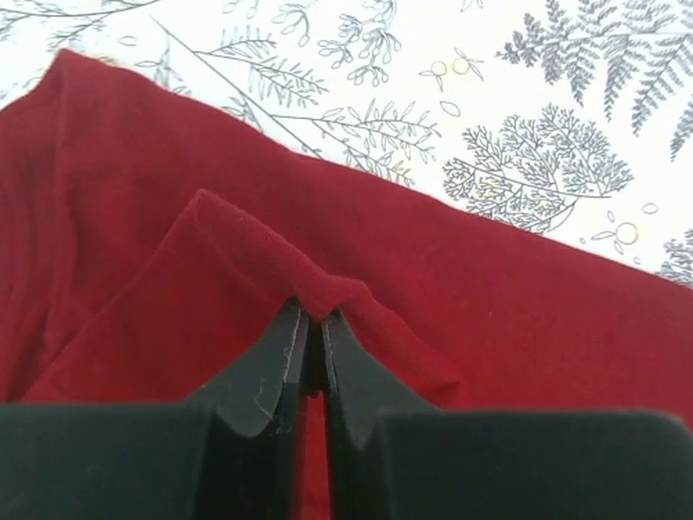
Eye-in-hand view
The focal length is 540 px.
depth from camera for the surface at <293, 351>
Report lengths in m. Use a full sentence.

The depth of the surface at <293, 351> is 0.105m.

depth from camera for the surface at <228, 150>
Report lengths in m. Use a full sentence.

The depth of the surface at <228, 150> is 0.203m.

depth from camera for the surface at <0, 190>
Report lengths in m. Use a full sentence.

The depth of the surface at <0, 190> is 0.203m.

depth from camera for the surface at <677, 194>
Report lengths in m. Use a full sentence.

The depth of the surface at <677, 194> is 0.224m.

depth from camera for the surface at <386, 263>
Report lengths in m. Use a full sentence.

The depth of the surface at <386, 263> is 0.210m.

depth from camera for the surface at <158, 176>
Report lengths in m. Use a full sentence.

The depth of the surface at <158, 176> is 0.199m.

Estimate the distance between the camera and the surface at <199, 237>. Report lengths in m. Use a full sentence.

From where the picture was taken, the surface at <199, 237> is about 0.198m away.

